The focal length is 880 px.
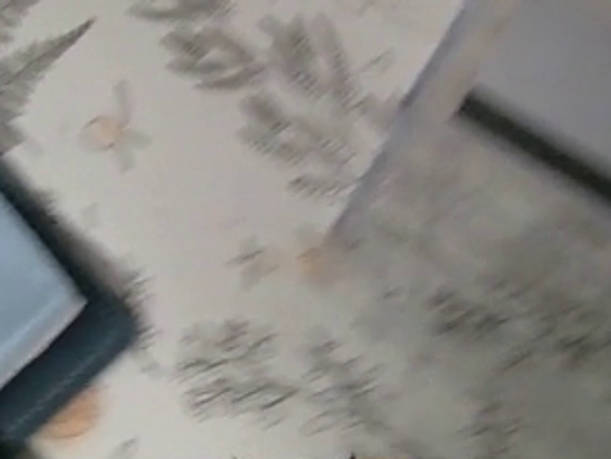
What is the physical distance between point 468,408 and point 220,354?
59 mm

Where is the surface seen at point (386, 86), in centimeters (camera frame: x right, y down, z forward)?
(2.0, -3.6, 22.0)

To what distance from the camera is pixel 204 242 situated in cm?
21.2

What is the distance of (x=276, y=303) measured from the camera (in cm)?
21.0

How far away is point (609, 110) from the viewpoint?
21.9 centimetres

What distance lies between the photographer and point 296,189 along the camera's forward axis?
0.705 feet

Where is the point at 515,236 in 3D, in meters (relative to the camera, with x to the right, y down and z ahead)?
(0.051, 0.001, 0.213)

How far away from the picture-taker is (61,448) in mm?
203

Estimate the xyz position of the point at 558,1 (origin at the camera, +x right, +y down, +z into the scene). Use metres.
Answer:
(0.066, -0.059, 0.224)

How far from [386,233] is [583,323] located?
51mm

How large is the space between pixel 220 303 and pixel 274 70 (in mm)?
60

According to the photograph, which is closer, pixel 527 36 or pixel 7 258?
pixel 7 258

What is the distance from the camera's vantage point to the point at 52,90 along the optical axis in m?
0.220

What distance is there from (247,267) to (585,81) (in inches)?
3.82

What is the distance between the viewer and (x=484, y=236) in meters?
0.213

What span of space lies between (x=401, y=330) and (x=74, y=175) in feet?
0.289

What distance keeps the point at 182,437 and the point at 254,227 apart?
0.169 feet

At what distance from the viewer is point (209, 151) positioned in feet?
0.711

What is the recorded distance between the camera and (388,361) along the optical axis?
20.7cm
